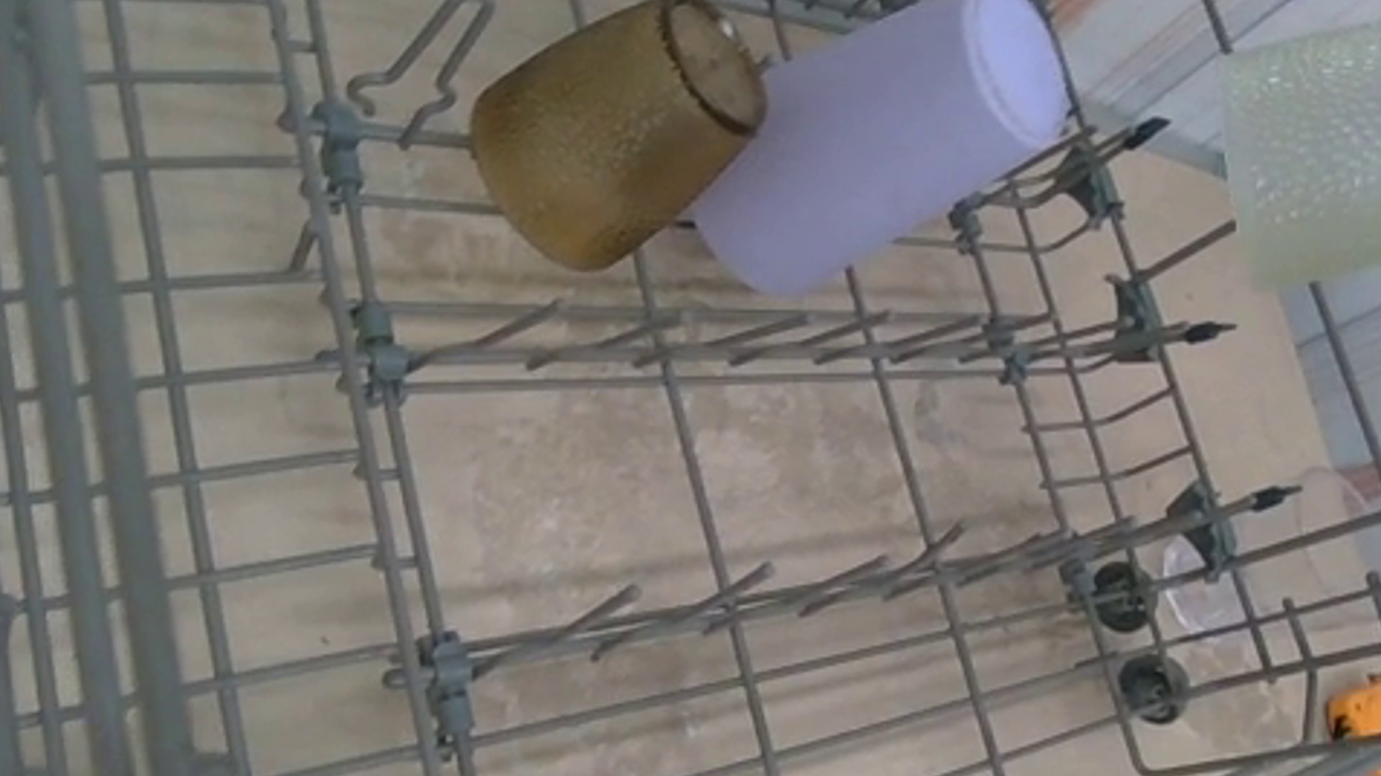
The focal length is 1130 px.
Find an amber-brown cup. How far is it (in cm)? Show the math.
Pixel: (612, 125)
Edge pixels: (504, 209), (739, 41)
Size in the image = √((739 − 504)² + (209 − 41)²) = 289 px
Actual size ≈ 9.5 cm
Distance from the camera = focal length × actual size ÷ size in the image = 1130 × 9.5 ÷ 289 = 37.1 cm
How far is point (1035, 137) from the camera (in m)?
0.379
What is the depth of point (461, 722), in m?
0.351
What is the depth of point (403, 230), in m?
0.421
